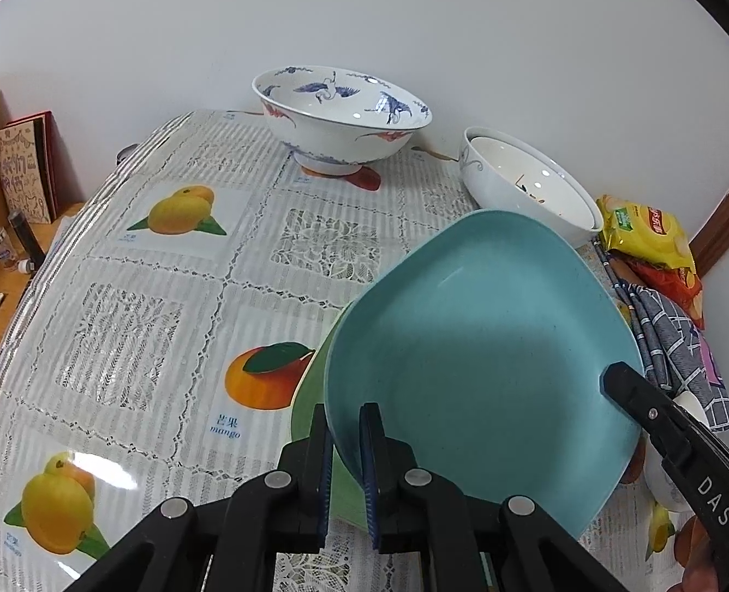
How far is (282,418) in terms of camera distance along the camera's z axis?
0.17m

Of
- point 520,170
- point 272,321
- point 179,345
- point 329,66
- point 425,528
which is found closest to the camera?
point 425,528

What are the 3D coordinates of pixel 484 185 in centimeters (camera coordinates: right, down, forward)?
(11.9, -11.2, 30.8)

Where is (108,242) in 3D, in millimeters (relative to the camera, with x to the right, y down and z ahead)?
(-202, -49, 209)

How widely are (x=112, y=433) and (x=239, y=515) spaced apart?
0.14 metres

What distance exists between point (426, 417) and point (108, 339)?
0.634ft

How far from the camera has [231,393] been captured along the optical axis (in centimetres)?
17.2

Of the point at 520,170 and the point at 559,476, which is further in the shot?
the point at 520,170

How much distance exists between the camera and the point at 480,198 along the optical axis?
0.33 metres

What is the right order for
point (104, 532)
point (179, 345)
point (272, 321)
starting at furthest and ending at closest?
point (272, 321)
point (179, 345)
point (104, 532)

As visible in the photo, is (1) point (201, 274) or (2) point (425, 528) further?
(1) point (201, 274)

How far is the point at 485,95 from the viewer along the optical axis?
0.37 metres

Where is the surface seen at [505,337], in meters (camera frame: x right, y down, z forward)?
(0.069, 0.019, 0.154)

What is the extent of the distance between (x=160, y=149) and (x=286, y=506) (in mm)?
377

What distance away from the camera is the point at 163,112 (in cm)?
37.2

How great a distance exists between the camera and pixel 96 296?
180 mm

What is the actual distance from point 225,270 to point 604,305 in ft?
0.77

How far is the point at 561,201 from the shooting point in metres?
0.38

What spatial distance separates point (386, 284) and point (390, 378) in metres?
0.04

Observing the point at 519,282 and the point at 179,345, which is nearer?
the point at 519,282

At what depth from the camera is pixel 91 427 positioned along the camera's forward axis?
0.435 ft

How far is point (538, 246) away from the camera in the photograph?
0.15 metres

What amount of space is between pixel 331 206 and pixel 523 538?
28.2 centimetres
